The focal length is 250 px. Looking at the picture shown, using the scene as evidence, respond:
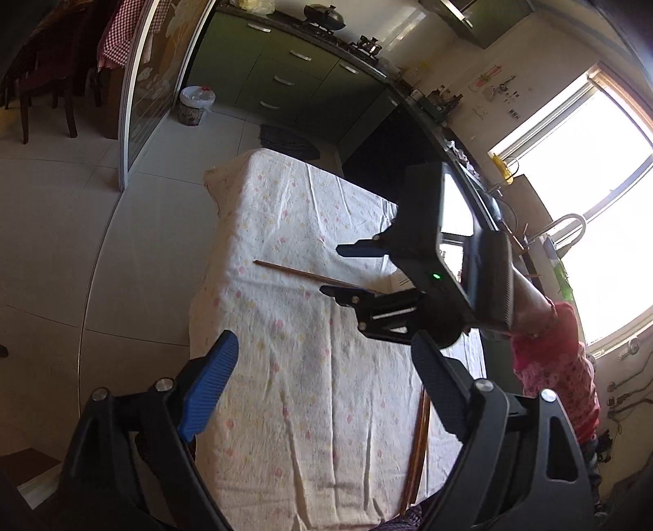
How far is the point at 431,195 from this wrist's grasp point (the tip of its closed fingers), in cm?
10.5

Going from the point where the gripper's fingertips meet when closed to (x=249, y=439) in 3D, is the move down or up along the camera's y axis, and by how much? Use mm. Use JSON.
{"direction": "down", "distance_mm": 132}

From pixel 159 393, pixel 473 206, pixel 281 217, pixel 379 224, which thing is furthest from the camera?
pixel 473 206

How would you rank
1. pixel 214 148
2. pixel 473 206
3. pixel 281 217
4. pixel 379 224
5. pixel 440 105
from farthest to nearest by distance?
pixel 440 105
pixel 214 148
pixel 473 206
pixel 379 224
pixel 281 217

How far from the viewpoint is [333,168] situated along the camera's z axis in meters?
1.81

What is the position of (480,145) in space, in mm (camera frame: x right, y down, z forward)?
(1085, -851, 1335)

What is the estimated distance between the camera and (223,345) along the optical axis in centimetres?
10.0

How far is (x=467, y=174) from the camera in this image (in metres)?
1.04

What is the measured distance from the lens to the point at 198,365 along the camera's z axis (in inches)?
3.31

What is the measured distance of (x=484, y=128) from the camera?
4.242 feet

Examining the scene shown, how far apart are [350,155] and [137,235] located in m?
1.47

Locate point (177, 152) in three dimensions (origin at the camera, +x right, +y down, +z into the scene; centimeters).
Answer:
(-82.0, -64.7, 112.2)

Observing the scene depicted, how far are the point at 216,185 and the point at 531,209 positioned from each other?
1.49m

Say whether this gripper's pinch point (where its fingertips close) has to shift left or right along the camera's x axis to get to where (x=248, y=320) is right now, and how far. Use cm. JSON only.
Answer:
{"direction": "left", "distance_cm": 8.0}

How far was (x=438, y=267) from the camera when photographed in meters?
0.13

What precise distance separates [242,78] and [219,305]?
169.0 cm

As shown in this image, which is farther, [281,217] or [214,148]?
[214,148]

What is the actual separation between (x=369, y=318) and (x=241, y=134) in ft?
5.56

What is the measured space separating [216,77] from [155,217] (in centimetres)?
107.7

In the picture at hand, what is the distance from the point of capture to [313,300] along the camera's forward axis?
31.5 cm

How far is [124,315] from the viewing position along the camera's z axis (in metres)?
0.68

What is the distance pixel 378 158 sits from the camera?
1412mm

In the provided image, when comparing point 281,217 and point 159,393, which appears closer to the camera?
point 159,393

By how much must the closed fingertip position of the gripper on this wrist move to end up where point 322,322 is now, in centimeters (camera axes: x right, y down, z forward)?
(-0.1, 3.2, 17.6)

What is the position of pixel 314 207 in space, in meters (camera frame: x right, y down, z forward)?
(-0.015, -0.099, 0.399)

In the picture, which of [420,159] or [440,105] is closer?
[420,159]

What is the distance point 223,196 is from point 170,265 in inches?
26.14
